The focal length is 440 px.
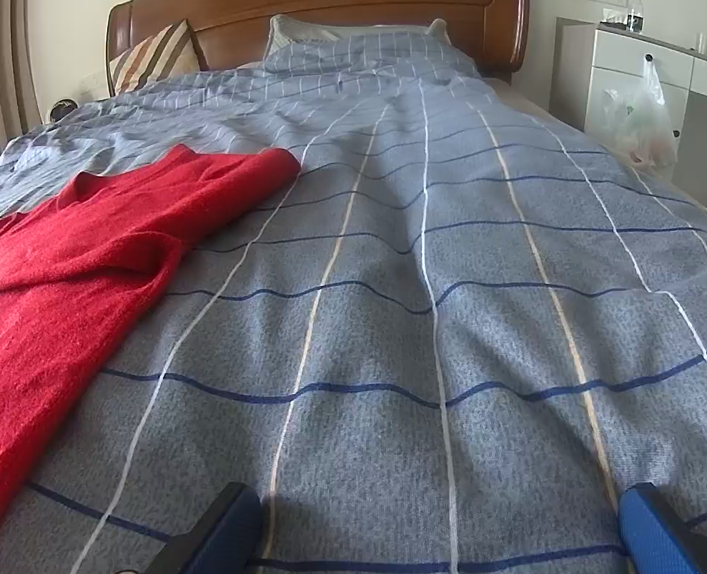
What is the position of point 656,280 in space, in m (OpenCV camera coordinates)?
(0.124, -0.007, 0.151)

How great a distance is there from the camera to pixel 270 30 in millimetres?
1418

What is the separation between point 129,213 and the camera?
25.8cm

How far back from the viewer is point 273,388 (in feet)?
0.399

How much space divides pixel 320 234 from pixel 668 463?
7.06 inches

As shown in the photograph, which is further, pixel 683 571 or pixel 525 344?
pixel 525 344

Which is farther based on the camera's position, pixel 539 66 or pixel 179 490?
pixel 539 66

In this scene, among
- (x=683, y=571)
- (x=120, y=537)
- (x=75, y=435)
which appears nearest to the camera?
(x=683, y=571)

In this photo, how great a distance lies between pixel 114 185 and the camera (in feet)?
1.182

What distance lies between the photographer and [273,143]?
382 mm

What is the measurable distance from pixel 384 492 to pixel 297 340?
0.199 ft

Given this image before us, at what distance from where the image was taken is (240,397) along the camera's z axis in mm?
120

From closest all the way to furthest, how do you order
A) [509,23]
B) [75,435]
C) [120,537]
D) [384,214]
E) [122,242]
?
[120,537], [75,435], [122,242], [384,214], [509,23]

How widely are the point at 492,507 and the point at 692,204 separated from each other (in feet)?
0.840

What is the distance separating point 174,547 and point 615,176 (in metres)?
0.286

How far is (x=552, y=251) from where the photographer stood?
176mm

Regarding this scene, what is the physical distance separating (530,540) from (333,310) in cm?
10.0

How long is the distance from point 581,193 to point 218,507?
9.03 inches

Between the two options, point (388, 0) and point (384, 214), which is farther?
point (388, 0)

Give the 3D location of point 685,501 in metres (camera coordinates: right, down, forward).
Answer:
(0.075, 0.047, 0.070)

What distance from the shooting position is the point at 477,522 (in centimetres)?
8.4

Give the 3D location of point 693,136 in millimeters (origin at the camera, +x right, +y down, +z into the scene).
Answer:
(1569, -828, 1574)

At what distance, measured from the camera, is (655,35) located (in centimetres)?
139.5
